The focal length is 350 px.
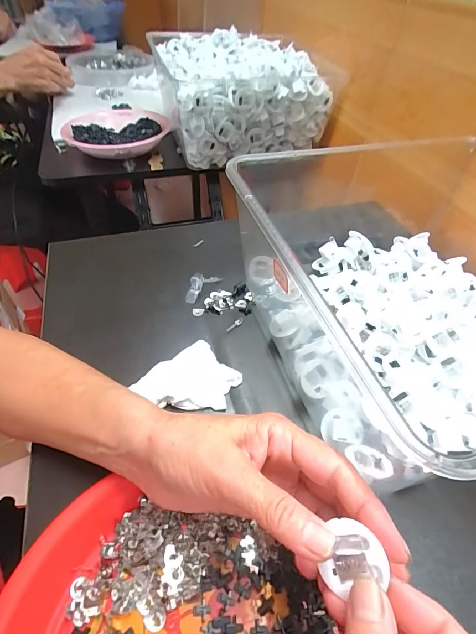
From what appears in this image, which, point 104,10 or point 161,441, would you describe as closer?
point 161,441

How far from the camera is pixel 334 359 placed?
0.33 metres

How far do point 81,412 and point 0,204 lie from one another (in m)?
0.86

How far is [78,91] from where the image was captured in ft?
2.75

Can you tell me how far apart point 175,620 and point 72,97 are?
959mm

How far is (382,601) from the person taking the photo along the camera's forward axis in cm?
14.1

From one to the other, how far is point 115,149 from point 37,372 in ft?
1.52

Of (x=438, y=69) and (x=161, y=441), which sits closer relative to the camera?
(x=161, y=441)

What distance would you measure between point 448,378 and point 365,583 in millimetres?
201

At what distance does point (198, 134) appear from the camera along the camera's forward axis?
0.59 meters

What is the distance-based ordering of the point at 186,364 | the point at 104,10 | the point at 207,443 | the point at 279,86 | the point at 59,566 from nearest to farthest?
1. the point at 207,443
2. the point at 59,566
3. the point at 186,364
4. the point at 279,86
5. the point at 104,10

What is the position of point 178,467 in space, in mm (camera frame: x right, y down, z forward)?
(-31, 78, 181)

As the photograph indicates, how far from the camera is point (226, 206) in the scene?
793 mm

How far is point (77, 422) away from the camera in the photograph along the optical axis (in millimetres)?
232

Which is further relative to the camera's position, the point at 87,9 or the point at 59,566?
the point at 87,9

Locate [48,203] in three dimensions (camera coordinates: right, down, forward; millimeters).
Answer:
(-563, -336, 1033)

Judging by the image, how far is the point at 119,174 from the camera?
0.62 m

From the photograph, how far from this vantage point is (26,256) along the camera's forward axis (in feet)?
2.94

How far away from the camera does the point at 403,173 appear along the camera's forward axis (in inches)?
18.55

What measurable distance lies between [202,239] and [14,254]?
3.441 feet

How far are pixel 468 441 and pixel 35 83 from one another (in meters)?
0.91

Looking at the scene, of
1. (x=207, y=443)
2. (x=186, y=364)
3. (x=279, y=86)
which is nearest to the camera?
(x=207, y=443)

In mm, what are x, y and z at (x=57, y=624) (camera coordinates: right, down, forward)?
(-106, 180, 204)
